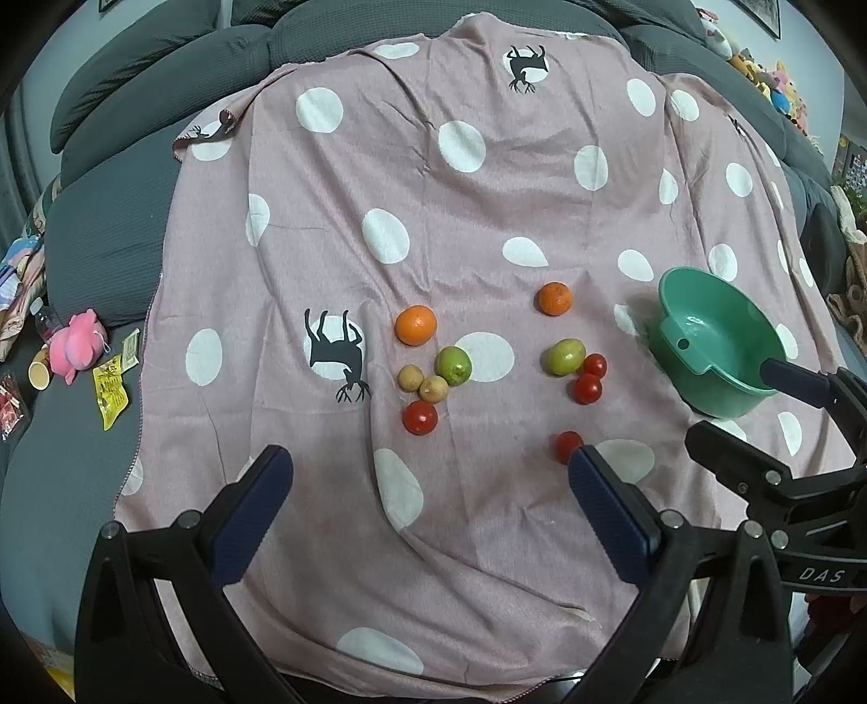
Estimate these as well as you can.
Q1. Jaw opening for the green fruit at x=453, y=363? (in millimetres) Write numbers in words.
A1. thirty-eight millimetres

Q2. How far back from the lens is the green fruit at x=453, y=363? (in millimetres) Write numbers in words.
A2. three hundred twelve millimetres

